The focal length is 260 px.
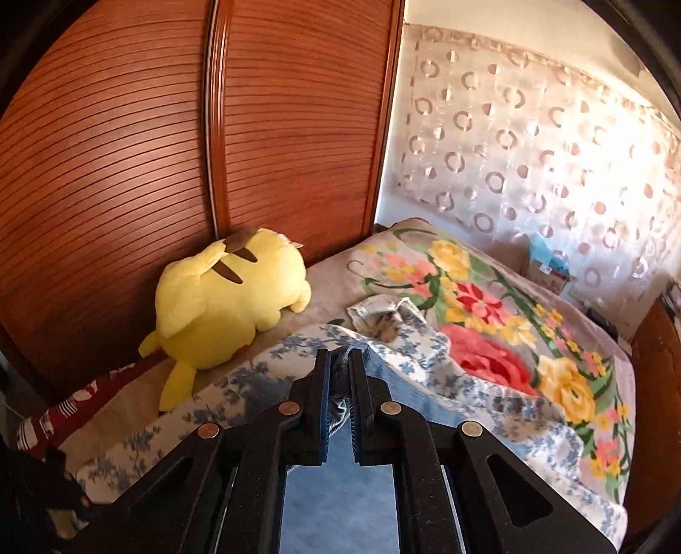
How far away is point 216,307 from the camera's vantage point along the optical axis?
48.2 centimetres

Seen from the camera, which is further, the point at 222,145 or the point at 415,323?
the point at 415,323

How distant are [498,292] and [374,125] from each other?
800 millimetres

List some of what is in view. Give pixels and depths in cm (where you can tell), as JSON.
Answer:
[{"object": "bright floral blanket", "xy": [489, 307], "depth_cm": 83.9}, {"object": "patterned curtain", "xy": [532, 149], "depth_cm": 111.1}, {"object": "slatted wooden wall", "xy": [127, 149]}]

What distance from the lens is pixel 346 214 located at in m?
0.996

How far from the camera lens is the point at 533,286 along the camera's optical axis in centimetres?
94.1

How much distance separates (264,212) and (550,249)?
1.702 m

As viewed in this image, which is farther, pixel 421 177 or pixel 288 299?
pixel 421 177

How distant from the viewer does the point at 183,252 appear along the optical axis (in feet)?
1.869

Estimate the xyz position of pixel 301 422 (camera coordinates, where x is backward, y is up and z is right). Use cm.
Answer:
(-7.3, -4.0, -1.2)

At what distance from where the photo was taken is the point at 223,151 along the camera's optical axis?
1.637 ft

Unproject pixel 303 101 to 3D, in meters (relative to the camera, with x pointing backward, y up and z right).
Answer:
(-0.576, 0.515, -0.097)

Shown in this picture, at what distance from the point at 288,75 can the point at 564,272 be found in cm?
173.5

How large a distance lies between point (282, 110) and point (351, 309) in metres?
0.549

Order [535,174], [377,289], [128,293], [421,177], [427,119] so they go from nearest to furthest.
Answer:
[128,293] → [377,289] → [535,174] → [427,119] → [421,177]

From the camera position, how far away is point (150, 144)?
374 millimetres

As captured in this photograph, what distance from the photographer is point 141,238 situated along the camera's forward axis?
46.0 centimetres

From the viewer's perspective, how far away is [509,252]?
1528mm
